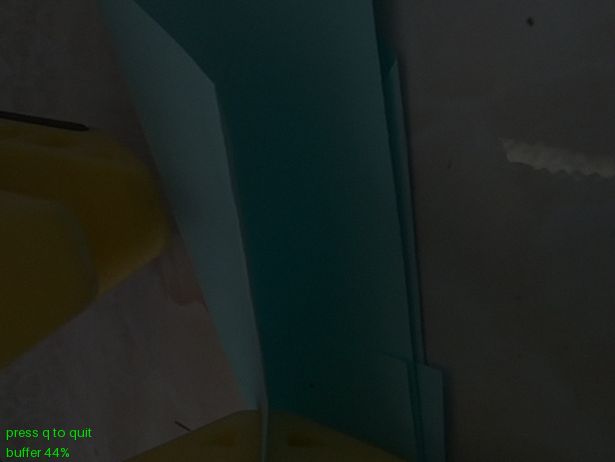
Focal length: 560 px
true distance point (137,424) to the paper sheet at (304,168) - 12.0 centimeters.
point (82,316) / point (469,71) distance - 18.5 centimeters.
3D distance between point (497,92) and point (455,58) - 0.8 centimeters.
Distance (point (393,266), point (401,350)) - 1.2 centimeters.
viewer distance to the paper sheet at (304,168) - 8.9 centimeters.
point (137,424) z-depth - 17.0 centimeters.
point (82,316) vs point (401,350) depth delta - 13.0 centimeters.
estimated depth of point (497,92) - 6.7 centimeters.
